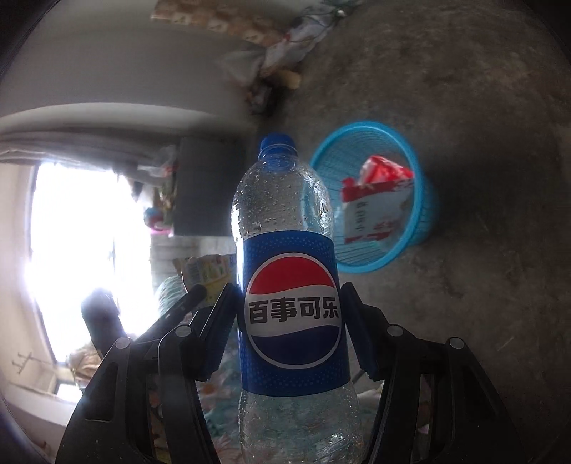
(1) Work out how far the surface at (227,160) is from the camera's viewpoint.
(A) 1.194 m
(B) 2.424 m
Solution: (A) 1.194 m
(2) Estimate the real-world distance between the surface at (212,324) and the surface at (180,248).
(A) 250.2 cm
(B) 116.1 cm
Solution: (A) 250.2 cm
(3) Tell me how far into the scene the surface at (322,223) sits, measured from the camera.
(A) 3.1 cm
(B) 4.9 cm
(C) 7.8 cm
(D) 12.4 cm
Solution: (D) 12.4 cm
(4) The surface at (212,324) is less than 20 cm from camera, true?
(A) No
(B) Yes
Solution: (B) Yes
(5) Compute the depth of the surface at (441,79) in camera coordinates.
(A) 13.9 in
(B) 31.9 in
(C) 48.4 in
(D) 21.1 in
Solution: (A) 13.9 in
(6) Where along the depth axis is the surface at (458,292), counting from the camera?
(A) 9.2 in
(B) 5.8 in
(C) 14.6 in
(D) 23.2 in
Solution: (C) 14.6 in
